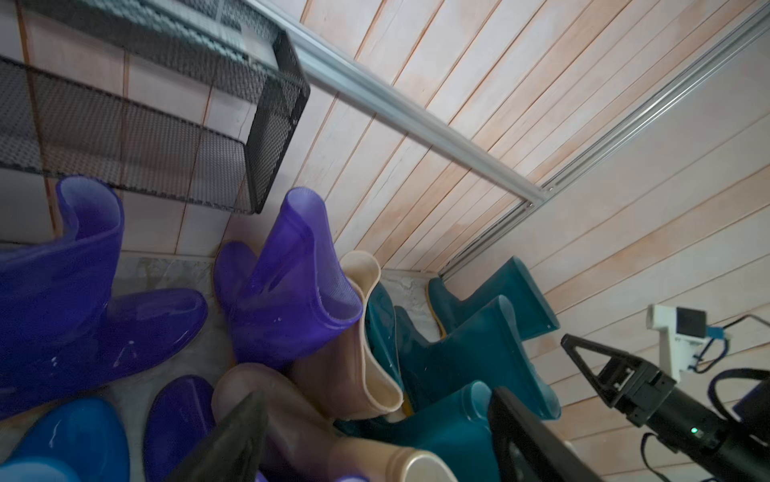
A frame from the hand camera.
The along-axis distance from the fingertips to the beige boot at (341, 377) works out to 13.2 cm.
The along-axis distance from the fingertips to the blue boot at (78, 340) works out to 12.1 cm.
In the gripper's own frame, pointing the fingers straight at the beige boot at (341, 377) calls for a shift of 3.9 cm to the left and 15.5 cm down.
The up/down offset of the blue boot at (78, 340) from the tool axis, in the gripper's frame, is 9.5 cm down.
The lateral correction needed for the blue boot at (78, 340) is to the left.
